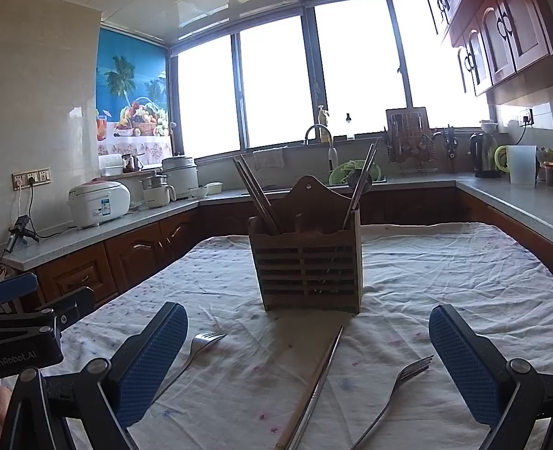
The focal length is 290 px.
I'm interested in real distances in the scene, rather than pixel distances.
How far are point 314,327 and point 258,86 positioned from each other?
226.3 centimetres

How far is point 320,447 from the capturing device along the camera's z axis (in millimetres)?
176

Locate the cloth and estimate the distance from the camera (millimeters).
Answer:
(465, 274), 400 millimeters

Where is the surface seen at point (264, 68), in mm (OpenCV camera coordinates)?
(-126, -1288, 2159)

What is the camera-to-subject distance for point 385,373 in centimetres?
24.4

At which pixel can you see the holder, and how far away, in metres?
[307, 269], 0.388 metres

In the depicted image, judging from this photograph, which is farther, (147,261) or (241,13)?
(241,13)

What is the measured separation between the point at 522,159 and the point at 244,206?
138.0 centimetres

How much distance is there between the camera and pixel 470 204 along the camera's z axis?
3.125ft

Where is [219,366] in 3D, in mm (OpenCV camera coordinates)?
(-68, 160, 299)

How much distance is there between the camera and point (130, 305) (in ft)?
1.577

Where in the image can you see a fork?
[375, 420]

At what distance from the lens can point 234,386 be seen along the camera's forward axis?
26.5 cm

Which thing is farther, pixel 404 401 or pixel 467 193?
pixel 467 193

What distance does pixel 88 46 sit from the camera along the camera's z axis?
54.12 inches

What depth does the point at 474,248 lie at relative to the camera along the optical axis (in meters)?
0.489

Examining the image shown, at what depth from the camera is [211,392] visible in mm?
257

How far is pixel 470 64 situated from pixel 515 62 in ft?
2.023

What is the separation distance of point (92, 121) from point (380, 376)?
204.1 centimetres

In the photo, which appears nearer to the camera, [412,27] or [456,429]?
[456,429]
